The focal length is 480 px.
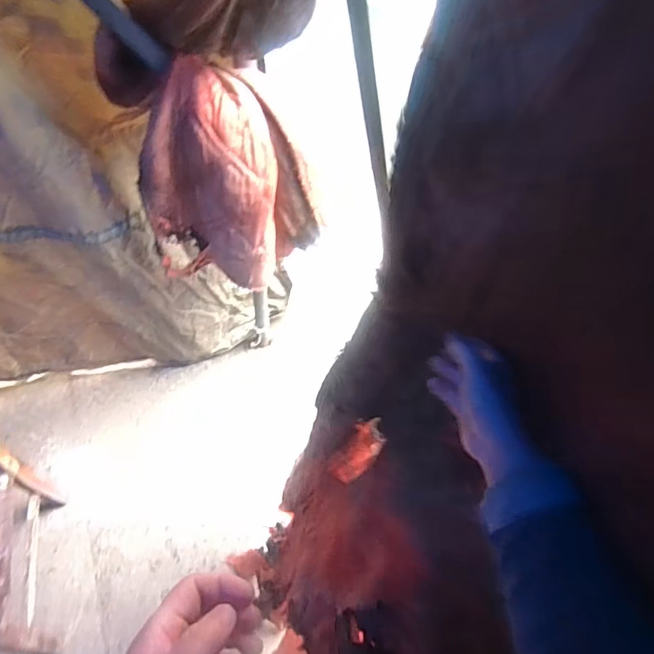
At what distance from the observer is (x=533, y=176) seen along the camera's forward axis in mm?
364

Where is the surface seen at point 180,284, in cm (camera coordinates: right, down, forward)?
(-41.5, -12.1, 135.5)

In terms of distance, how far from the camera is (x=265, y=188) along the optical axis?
1030 millimetres

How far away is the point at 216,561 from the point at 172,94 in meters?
1.213

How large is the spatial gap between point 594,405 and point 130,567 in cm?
136.9

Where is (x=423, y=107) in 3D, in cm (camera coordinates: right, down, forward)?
(8.3, -19.0, 41.4)

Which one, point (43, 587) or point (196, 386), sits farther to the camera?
point (196, 386)

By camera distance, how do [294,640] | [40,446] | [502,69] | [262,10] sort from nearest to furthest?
1. [502,69]
2. [262,10]
3. [294,640]
4. [40,446]

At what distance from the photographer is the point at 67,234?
1.101m

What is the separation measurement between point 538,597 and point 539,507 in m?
0.067

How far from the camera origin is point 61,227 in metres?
1.077

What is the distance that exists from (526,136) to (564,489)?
0.922ft

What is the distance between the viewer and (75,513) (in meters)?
1.376

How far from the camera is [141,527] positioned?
1.391 m

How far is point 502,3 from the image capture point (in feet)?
1.065

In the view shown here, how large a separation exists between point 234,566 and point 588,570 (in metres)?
1.209

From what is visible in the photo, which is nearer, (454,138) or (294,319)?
(454,138)

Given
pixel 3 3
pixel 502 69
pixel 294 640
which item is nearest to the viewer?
pixel 502 69

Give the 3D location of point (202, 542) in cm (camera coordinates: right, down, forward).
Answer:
(-36.4, 63.2, 140.0)

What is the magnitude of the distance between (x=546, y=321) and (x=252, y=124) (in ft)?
2.500

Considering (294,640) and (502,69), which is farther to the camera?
(294,640)

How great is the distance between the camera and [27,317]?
4.476 feet

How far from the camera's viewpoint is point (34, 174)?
94.5cm
